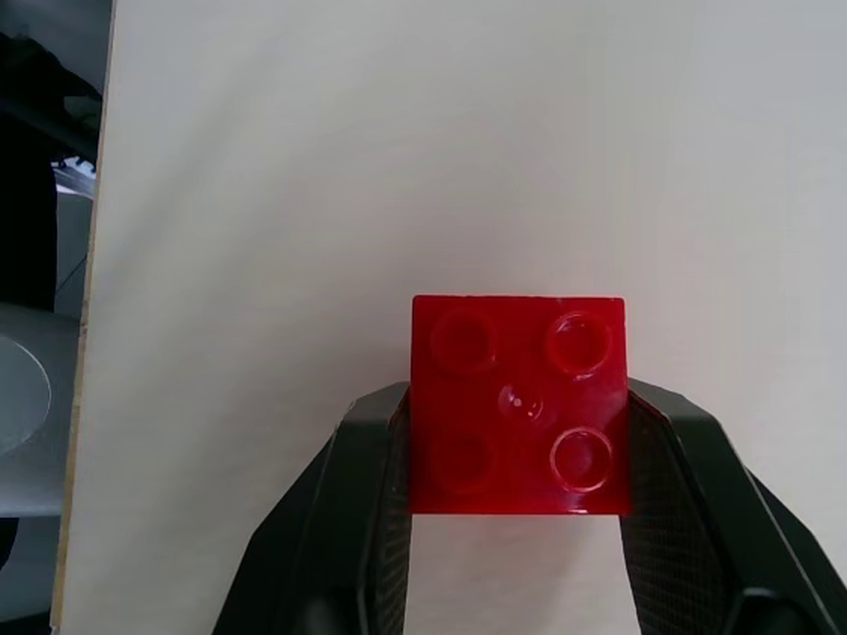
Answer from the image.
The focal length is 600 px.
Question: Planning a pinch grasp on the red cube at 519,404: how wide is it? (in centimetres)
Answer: 3 cm

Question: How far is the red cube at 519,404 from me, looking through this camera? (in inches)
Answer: 3 in

